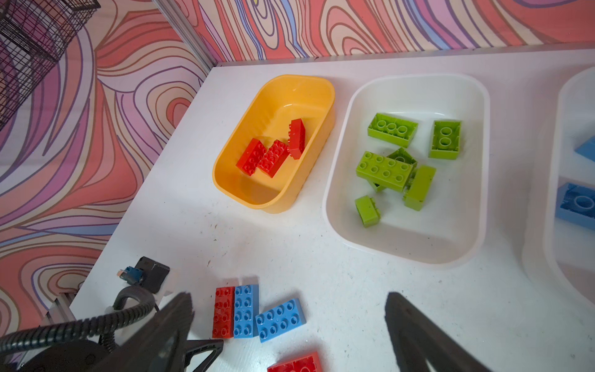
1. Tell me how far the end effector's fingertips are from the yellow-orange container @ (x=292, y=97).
about 41.1 cm
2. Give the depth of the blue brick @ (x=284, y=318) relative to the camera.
about 28.0 cm
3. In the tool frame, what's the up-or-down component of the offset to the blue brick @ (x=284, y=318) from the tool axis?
18.8 cm down
